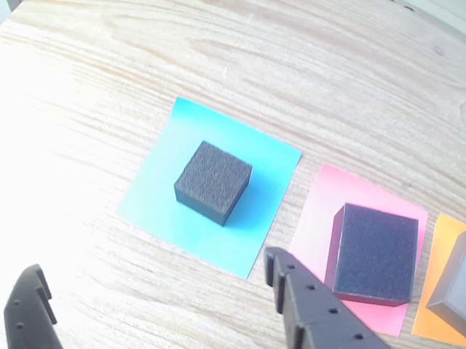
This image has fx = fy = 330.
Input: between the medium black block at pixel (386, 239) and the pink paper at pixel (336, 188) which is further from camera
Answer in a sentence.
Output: Between the medium black block at pixel (386, 239) and the pink paper at pixel (336, 188), the more distant from the lens is the pink paper.
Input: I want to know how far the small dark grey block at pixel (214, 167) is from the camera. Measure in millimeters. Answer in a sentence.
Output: Looking through the camera, the small dark grey block at pixel (214, 167) is about 299 mm away.
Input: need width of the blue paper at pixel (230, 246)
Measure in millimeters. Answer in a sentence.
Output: Edge to edge, the blue paper at pixel (230, 246) spans 141 mm.
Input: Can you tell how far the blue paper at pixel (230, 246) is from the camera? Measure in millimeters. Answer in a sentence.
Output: Looking through the camera, the blue paper at pixel (230, 246) is about 303 mm away.
